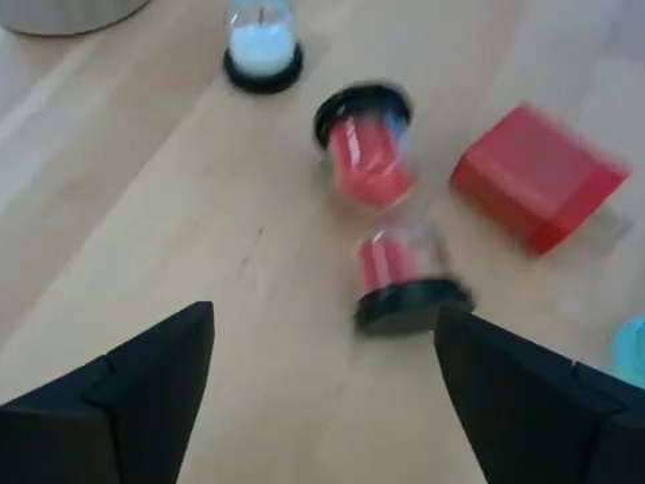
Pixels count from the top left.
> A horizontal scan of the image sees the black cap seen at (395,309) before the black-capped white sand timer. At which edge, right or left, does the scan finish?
left
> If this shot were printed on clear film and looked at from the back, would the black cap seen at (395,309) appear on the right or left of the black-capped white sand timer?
left
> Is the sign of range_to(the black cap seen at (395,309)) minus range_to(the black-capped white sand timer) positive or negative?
negative
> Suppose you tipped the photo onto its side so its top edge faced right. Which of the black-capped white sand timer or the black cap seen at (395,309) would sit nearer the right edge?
the black-capped white sand timer
